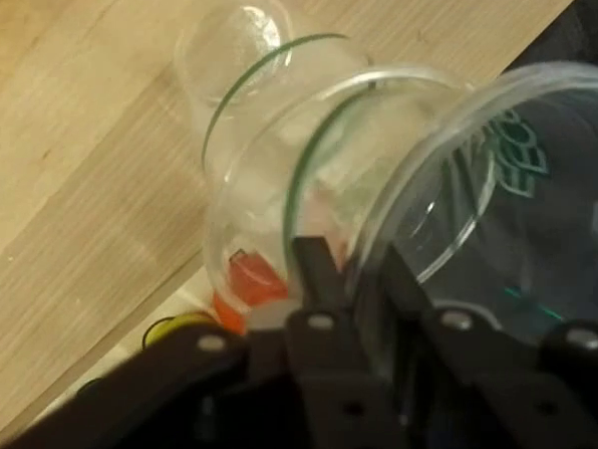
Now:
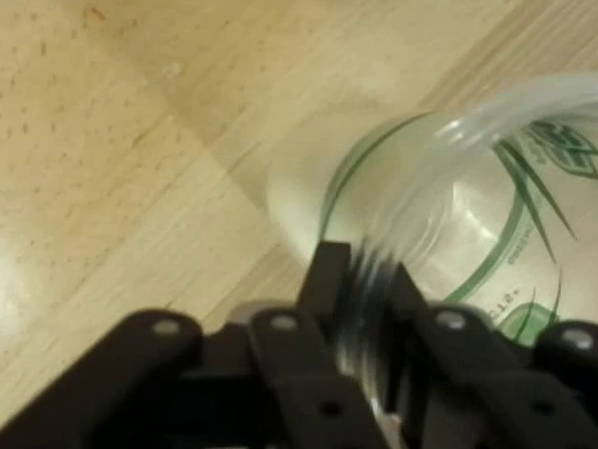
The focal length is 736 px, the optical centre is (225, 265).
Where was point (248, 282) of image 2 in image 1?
[119, 129]
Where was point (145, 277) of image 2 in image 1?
[22, 130]
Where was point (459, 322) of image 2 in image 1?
on the gripper
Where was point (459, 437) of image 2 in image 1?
on the gripper
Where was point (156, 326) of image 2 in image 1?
on the gripper
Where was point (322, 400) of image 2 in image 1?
on the gripper
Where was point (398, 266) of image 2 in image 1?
on the gripper
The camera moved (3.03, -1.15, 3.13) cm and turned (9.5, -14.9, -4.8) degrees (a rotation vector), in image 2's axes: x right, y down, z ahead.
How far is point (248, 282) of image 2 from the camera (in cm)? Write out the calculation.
Match in image 1: (119, 129)
Lens distortion: small
With the camera's turn undone = (119, 129) rotated by (-9.5, 14.9, 4.8) degrees = (318, 253)
Disparity in x = 318 − 248 = 70 px
Pixels from centre = 318 − 225 = 93 px
Depth = (focal length × move right − pixels from centre × move ahead) / disparity = (736 × 3.03 − 93 × 3.13) / 70 = (2230.08 − 291.09) / 70 = 1938.99 / 70 = 27.7 cm
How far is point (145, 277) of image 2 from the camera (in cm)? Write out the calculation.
Match in image 1: (22, 130)
Lens distortion: small
With the camera's turn undone = (22, 130) rotated by (-9.5, 14.9, 4.8) degrees = (227, 249)
Disparity in x = 227 − 145 = 82 px
Pixels from centre = 227 − 225 = 2 px
Depth = (focal length × move right − pixels from centre × move ahead) / disparity = (736 × 3.03 − 2 × 3.13) / 82 = (2230.08 − 6.26) / 82 = 2223.82 / 82 = 27.1 cm
